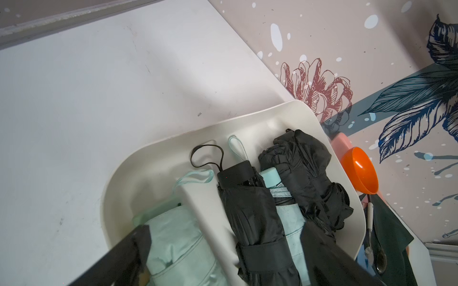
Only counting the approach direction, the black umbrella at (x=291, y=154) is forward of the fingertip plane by 6.6 in.
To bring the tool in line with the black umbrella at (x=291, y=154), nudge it right.
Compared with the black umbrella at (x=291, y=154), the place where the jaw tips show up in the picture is lower.
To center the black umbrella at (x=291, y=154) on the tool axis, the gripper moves 4.4 in right and 2.1 in down.
